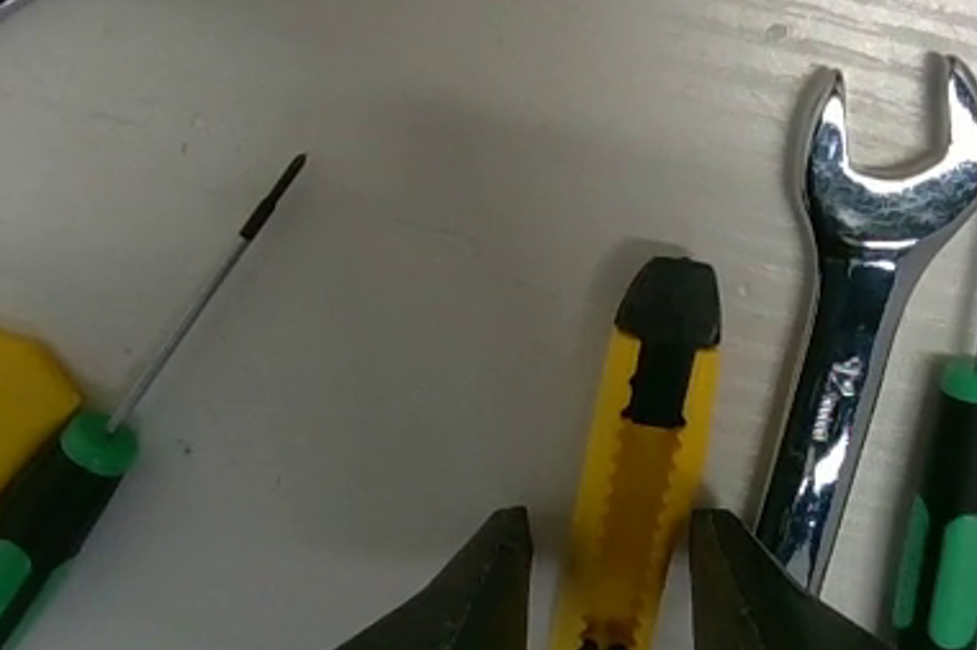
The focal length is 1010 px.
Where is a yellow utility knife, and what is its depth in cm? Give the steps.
Location: (649, 435)
Opposite edges: (568, 551), (667, 571)
Size in the image = sqrt((667 - 568)^2 + (571 - 551)^2) = 101 px
Real size ≈ 1.5 cm
Distance = focal length * real size / size in the image = 1010 * 1.5 / 101 = 15.0 cm
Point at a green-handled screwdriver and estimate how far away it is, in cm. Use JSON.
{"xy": [50, 512], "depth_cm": 14.2}
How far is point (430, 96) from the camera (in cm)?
12.9
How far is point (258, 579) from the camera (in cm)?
15.5
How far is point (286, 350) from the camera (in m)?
0.142
